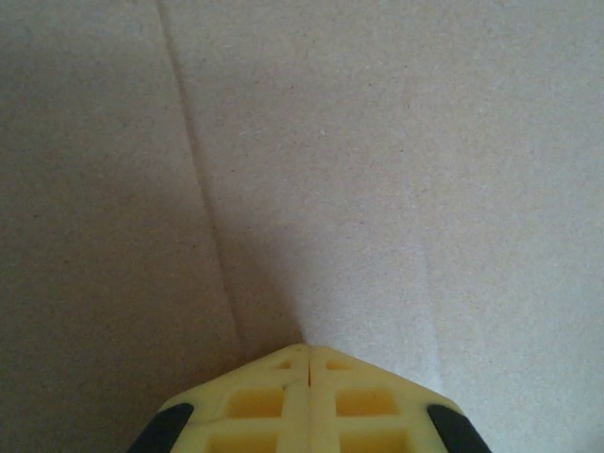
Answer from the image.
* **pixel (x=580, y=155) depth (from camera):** 5.6 inches.
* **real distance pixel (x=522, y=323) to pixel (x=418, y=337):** 1.9 inches.
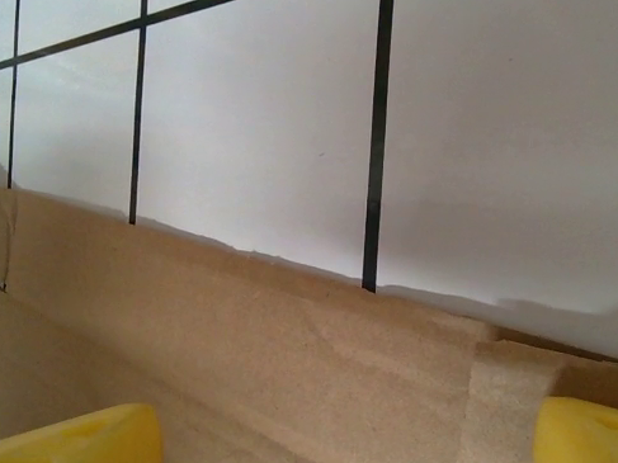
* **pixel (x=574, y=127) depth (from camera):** 3.8 inches.
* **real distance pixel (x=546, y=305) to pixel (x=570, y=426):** 1.1 inches.
